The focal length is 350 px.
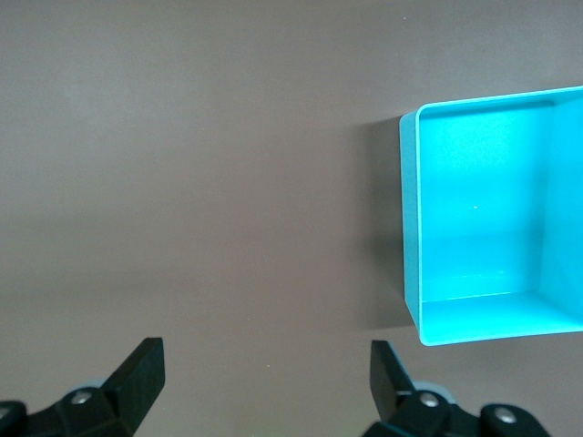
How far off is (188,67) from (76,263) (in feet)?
1.17

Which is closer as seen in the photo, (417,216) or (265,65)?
(417,216)

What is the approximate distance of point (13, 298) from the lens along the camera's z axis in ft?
1.90

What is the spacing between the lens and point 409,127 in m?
0.45

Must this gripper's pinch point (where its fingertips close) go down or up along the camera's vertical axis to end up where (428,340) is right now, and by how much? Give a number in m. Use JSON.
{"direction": "down", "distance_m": 0.104}

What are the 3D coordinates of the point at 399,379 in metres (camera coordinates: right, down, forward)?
(0.035, 0.053, 0.116)

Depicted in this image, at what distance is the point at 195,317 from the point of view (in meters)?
0.59

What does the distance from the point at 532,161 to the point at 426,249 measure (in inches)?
7.88

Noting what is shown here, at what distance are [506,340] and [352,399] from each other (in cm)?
28.4

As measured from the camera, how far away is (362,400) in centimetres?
62.8

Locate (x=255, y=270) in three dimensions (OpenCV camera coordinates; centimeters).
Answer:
(-6.1, 8.2, 56.5)

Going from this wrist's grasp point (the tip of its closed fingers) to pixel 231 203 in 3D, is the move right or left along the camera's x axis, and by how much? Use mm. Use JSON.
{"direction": "left", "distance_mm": 83}

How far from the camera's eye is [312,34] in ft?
1.56

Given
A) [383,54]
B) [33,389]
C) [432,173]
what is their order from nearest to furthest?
[383,54] → [432,173] → [33,389]

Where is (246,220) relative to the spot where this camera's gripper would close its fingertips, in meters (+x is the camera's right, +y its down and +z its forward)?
(-0.062, -0.058, 0.380)

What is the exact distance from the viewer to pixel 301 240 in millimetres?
552

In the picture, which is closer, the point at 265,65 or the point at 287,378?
the point at 265,65

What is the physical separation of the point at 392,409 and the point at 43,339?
0.68 m

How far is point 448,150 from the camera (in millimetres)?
515

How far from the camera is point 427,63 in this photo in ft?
1.59

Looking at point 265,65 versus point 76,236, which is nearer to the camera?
point 265,65

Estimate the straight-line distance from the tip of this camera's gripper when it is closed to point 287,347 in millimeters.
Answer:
465

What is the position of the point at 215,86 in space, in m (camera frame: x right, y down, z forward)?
(-0.110, -0.188, 0.494)

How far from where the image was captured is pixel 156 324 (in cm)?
59.0

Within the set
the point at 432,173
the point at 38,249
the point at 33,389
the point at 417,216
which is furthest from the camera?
the point at 33,389

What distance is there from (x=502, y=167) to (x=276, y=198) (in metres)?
0.34

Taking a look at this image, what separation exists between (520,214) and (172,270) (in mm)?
552
